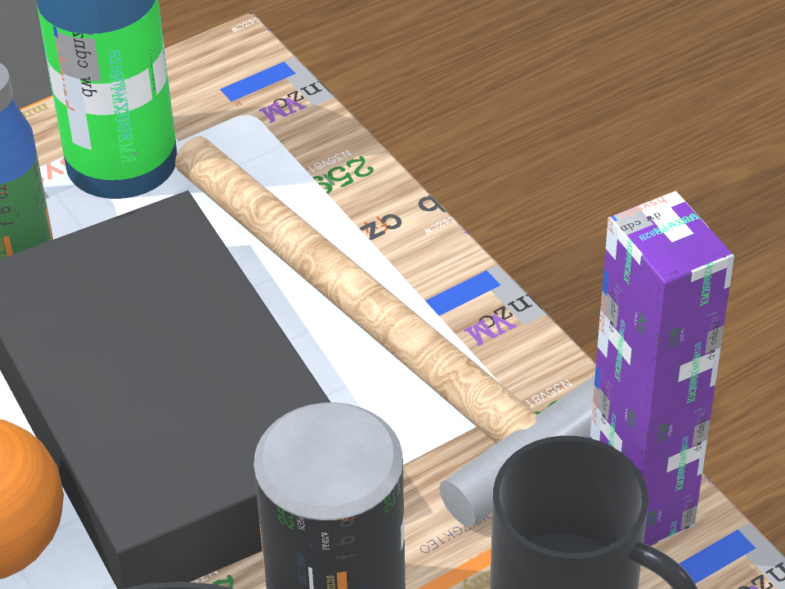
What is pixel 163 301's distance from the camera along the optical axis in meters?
1.092

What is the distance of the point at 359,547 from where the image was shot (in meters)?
0.923

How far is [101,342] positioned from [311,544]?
8.26 inches

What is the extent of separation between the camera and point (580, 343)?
6.546ft

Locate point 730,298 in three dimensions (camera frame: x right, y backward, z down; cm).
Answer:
(32.8, -203.2, 0.4)

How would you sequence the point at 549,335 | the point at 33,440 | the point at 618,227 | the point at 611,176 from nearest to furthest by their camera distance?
the point at 618,227, the point at 33,440, the point at 549,335, the point at 611,176

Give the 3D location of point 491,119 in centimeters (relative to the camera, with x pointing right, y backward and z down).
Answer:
(10.4, -221.5, -18.5)

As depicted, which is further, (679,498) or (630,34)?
(630,34)

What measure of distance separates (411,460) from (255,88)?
30.6 cm

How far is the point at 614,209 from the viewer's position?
2120 mm

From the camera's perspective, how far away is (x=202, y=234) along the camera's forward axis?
3.691 ft

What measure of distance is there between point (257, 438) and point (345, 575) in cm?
11.7

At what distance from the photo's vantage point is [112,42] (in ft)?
3.701

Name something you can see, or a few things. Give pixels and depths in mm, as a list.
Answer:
- hammer (392, 330): 1107 mm

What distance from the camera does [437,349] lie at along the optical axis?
1093 millimetres

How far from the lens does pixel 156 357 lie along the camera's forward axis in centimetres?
106.5

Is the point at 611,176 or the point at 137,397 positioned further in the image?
the point at 611,176

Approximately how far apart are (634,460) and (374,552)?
0.140 meters
